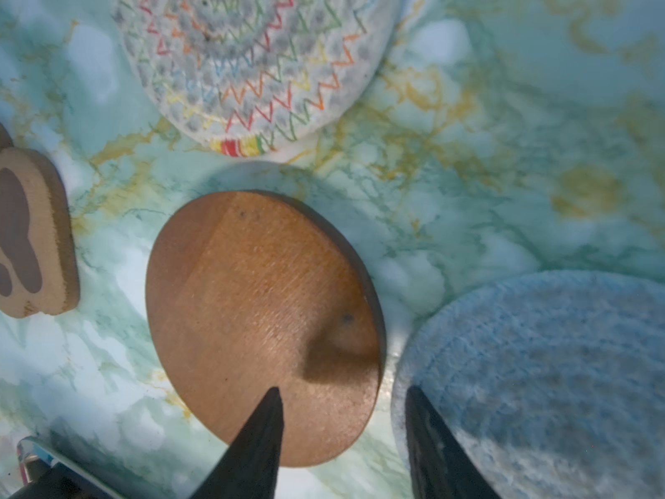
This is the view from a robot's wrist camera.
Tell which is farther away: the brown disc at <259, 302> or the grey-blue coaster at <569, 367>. The brown disc.
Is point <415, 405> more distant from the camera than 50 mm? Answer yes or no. Yes.
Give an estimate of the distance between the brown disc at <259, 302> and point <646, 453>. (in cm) 12.2 cm.
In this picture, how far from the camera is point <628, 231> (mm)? 71 mm.
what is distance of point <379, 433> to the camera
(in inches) 4.3 in.
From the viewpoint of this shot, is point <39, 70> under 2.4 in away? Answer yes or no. No.
